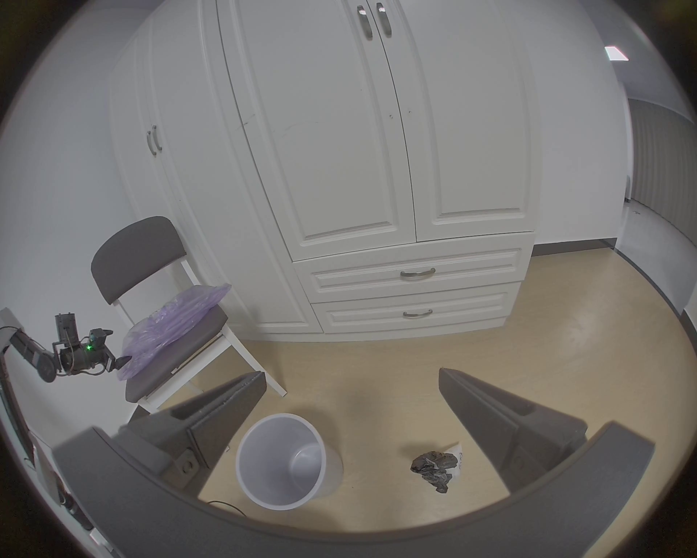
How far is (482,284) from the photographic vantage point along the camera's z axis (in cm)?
55.6

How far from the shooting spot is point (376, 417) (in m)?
0.541

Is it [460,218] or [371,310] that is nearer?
[460,218]

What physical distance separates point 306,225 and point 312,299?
287 millimetres

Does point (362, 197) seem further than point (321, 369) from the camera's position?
No

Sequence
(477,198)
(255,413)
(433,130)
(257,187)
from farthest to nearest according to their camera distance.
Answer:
(255,413) → (257,187) → (477,198) → (433,130)

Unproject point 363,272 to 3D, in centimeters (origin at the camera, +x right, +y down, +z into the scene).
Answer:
(4.8, -2.4, 59.7)

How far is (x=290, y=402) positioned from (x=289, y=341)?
32.8cm

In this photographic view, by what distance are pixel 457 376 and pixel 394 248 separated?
0.486m

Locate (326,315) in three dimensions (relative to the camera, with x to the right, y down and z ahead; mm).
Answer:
(-87, 140, 746)

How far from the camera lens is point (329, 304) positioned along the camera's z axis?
710 mm

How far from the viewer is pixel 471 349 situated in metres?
0.648

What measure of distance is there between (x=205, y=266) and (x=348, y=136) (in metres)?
0.741

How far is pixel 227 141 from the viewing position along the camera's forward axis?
40.4 cm

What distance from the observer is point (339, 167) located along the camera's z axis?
43.2cm

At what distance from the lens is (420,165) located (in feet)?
1.321

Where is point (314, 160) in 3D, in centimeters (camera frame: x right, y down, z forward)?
(-8.7, -30.6, 42.6)

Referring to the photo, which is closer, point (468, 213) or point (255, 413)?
point (468, 213)

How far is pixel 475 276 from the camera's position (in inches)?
21.35

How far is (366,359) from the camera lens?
0.747 metres

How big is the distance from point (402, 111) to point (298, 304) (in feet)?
2.318

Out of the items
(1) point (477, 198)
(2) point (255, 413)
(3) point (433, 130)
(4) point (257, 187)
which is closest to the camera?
(3) point (433, 130)

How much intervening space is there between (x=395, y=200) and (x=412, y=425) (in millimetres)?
675
